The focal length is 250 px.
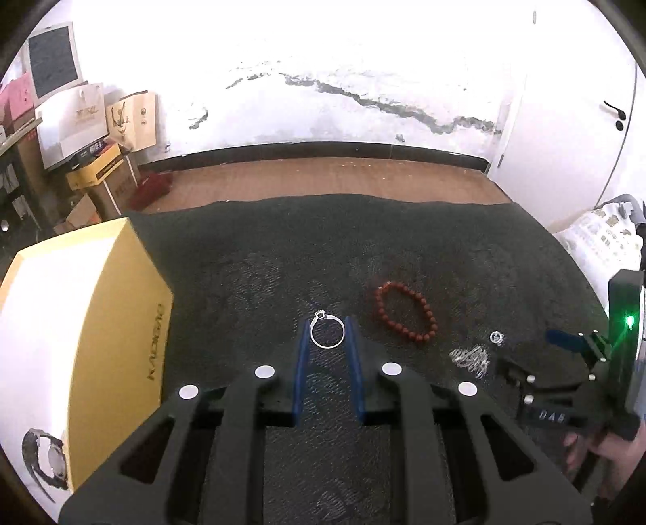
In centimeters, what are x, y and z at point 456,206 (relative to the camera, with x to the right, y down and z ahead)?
(22.4, -9.2, 36.7)

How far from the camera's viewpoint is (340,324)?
0.22 m

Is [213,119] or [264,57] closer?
[264,57]

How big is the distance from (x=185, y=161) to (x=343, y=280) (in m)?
1.51

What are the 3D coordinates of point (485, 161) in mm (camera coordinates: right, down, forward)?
(1232, -761, 1475)

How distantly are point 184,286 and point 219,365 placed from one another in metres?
0.10

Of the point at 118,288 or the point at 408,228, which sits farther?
the point at 408,228

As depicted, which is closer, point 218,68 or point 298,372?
point 298,372

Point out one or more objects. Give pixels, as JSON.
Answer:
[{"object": "yellow box", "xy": [101, 323]}, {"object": "silver ring", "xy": [320, 313]}, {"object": "red bead bracelet", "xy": [423, 337]}, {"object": "white bag", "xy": [598, 238]}]

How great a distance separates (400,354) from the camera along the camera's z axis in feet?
0.66

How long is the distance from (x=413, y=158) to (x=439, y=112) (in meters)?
0.38

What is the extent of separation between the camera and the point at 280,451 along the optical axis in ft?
0.47

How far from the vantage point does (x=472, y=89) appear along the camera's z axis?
3.559ft

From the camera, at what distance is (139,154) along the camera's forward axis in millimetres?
1168

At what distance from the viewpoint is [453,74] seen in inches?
40.36

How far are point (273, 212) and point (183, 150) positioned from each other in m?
1.37

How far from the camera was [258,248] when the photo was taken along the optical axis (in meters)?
0.28

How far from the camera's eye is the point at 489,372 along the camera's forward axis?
0.18m
